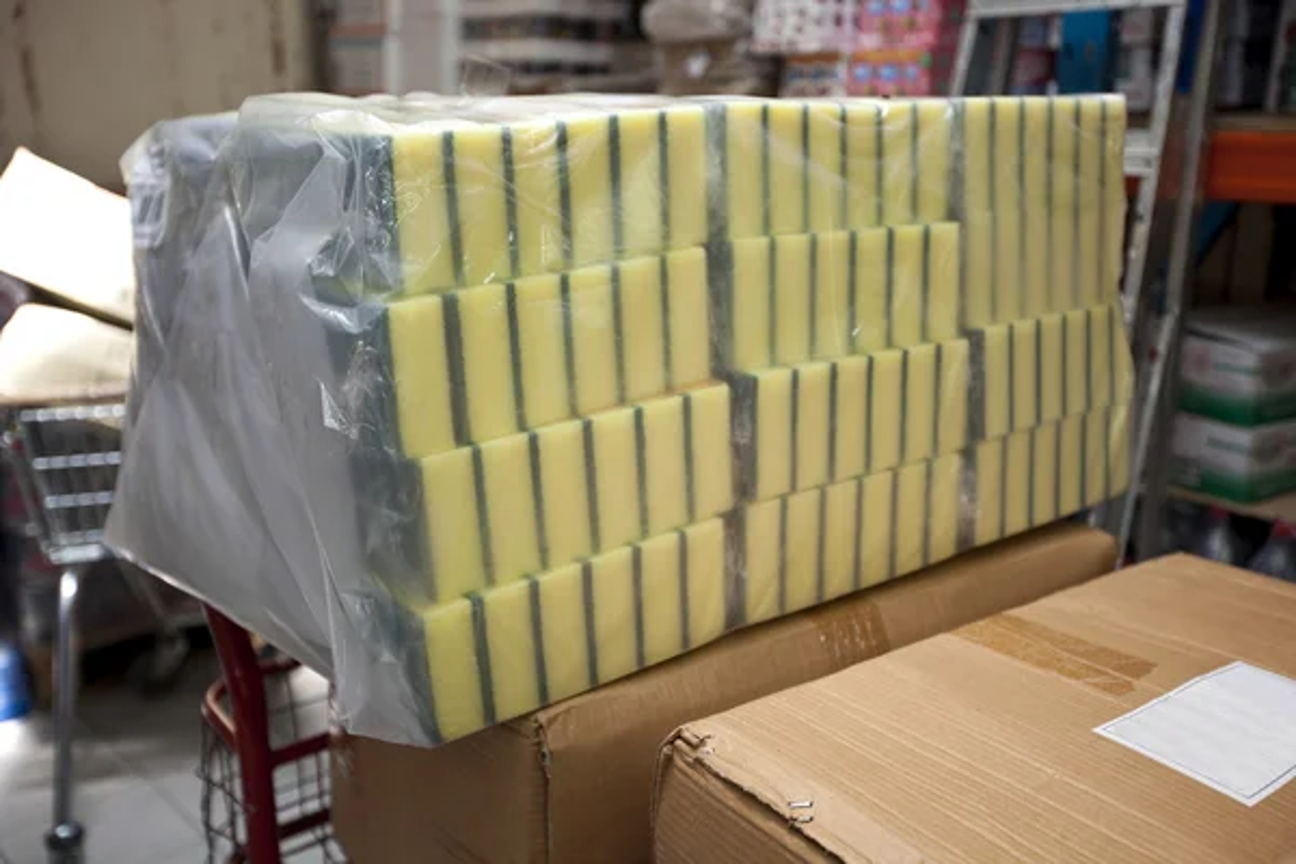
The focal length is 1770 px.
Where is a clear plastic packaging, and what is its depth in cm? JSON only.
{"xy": [610, 372], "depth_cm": 92.7}
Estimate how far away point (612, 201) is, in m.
0.92
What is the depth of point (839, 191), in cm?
100.1
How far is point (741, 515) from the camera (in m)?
1.00
